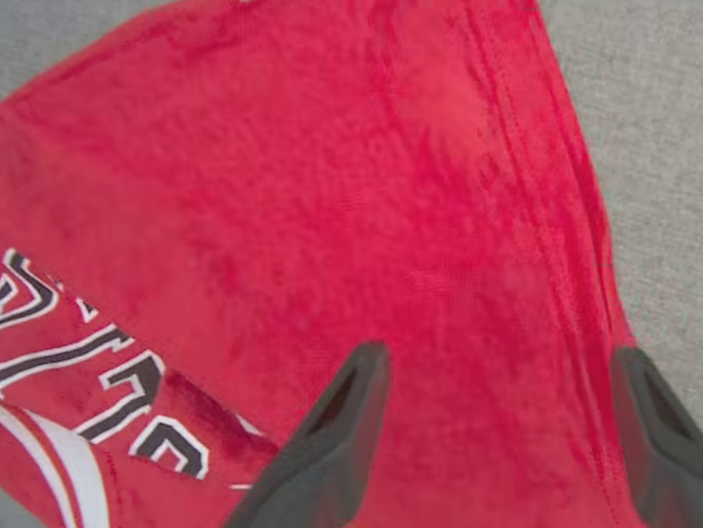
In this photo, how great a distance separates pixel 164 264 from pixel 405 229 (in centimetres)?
8.1

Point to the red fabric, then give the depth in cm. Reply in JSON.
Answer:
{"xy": [387, 185], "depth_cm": 19.0}

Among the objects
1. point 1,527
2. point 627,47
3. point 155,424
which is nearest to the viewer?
point 627,47

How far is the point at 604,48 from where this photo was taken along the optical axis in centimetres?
17.2

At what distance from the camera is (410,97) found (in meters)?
0.187

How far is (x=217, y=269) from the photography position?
0.661 ft

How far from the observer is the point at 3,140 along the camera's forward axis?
8.78 inches

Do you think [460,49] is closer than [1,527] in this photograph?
Yes

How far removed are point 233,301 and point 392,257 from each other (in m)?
0.055

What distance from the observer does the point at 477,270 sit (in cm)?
18.2

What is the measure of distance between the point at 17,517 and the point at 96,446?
0.088 m

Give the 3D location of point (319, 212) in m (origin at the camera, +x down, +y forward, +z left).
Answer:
(-0.017, 0.197, 0.010)

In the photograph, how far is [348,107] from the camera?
0.194 m

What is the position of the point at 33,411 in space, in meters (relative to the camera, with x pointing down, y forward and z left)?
(0.052, 0.215, 0.109)

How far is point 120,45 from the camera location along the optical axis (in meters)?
0.220

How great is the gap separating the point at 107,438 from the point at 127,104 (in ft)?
0.376

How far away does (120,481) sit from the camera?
216 millimetres

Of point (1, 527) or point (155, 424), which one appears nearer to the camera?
point (155, 424)
